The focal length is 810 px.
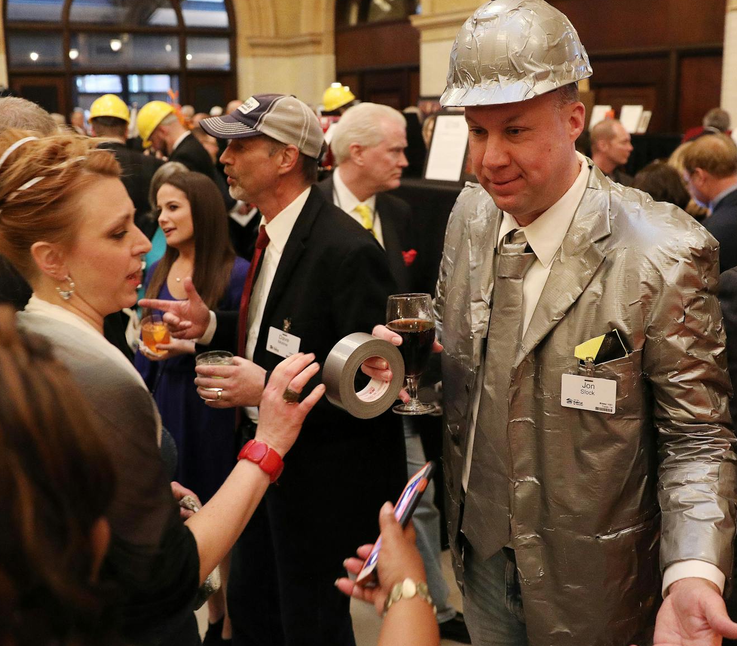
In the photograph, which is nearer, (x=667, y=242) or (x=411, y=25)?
(x=667, y=242)

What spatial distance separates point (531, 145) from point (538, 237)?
19 cm

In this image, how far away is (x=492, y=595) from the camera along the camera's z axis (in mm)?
1681

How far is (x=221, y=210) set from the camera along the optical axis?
3.31m

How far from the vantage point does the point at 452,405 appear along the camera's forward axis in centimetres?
170

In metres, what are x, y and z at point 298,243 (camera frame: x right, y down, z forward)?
(-0.20, -0.22, 2.28)

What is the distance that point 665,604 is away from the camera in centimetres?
128

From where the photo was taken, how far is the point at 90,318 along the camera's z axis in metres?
1.56

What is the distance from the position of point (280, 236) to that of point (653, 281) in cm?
126

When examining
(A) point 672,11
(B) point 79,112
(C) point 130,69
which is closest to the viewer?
(A) point 672,11

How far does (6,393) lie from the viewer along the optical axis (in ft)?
2.61

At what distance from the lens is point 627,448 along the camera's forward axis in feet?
4.73

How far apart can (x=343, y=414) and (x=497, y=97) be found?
113 centimetres

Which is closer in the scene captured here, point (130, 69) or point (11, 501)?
point (11, 501)

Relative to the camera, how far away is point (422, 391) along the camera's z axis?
2269 millimetres

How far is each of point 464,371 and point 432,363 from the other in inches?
17.6

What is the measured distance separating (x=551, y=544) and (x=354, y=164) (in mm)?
2515

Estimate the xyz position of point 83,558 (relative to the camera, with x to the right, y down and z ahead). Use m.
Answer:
(-0.29, 0.24, 0.84)

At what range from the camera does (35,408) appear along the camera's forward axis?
0.80 metres

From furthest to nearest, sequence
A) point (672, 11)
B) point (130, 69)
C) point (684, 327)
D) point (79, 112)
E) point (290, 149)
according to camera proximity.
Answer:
point (130, 69), point (79, 112), point (672, 11), point (290, 149), point (684, 327)

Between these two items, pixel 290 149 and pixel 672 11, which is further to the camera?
pixel 672 11

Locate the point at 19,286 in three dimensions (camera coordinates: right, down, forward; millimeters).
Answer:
(-805, -84, 1875)

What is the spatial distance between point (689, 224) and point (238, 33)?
1407cm
